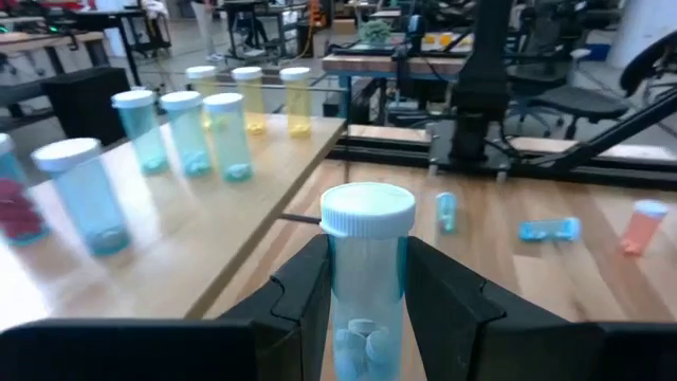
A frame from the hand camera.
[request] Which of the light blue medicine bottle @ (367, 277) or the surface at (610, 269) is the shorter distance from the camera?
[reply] light blue medicine bottle @ (367, 277)
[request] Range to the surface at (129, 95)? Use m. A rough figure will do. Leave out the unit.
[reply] 0.25
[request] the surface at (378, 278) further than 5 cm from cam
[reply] Yep
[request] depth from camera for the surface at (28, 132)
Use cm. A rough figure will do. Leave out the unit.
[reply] 303
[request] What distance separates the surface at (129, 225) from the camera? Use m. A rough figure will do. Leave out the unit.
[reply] 0.21
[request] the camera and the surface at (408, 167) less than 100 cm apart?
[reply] Yep
